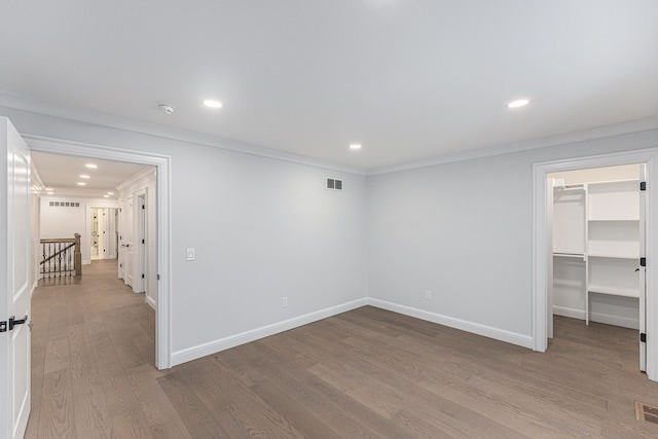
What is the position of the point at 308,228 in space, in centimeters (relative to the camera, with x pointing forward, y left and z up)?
(460, 31, -15)

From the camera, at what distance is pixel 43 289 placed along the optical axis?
679 centimetres

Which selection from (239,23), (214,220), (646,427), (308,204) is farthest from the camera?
(308,204)

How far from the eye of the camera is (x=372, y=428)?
7.32ft

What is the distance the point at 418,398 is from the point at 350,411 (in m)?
0.65

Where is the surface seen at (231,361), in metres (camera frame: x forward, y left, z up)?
(3.29, 1.09, -1.60)

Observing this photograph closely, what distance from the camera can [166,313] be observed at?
10.3 feet

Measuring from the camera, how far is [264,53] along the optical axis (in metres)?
1.75

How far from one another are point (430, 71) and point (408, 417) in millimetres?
2608

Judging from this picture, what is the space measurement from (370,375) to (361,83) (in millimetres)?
2735

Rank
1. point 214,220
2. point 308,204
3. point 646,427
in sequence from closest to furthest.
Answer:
1. point 646,427
2. point 214,220
3. point 308,204

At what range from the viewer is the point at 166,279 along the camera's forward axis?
315cm

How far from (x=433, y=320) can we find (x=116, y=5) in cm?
486

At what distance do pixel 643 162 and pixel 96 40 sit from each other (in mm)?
4701

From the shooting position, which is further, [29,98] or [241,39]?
[29,98]

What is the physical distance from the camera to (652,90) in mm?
2260

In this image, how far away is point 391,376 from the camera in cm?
297

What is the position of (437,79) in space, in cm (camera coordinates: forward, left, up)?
(207, -77, 99)

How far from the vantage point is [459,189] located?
4.29 metres

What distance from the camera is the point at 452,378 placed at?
292 centimetres

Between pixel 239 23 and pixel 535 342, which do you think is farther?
pixel 535 342

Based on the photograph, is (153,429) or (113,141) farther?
(113,141)

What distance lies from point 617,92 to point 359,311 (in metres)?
4.24
